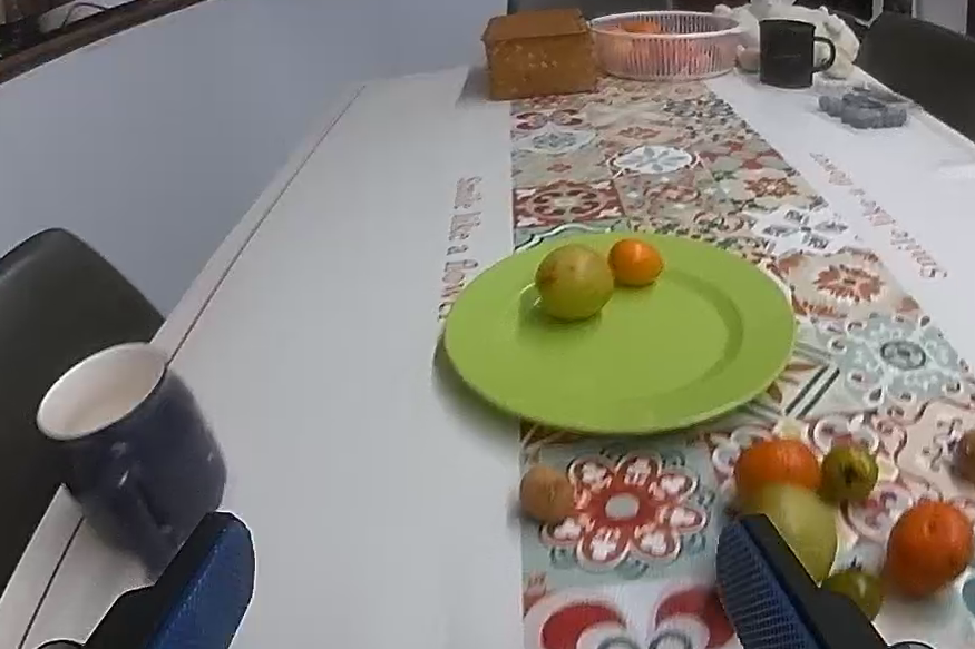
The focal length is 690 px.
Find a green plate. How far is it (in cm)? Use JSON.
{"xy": [705, 391], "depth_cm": 36.0}
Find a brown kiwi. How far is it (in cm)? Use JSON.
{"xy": [546, 493], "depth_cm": 30.9}
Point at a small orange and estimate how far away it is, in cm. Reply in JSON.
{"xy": [635, 263], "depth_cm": 46.2}
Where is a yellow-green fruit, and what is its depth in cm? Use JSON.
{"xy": [574, 282], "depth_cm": 41.6}
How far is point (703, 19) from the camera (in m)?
1.070
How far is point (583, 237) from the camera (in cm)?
52.2
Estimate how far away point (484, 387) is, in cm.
38.2
